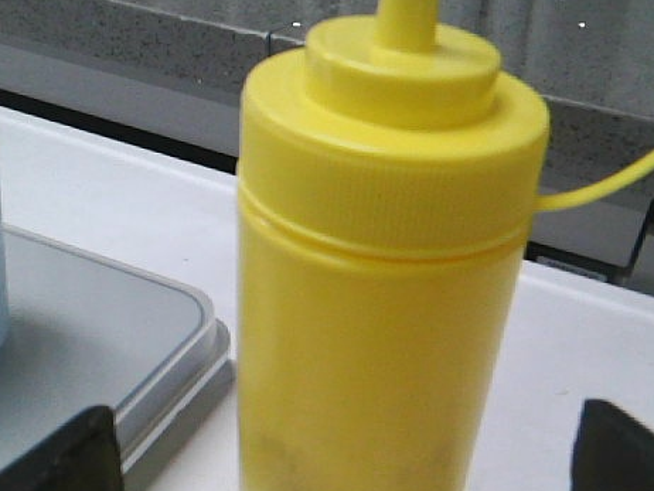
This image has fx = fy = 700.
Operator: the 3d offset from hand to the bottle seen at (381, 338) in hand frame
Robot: 0.3 cm right, 1.2 cm up, 1.9 cm forward
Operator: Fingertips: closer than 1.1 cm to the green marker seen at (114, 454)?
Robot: not visible
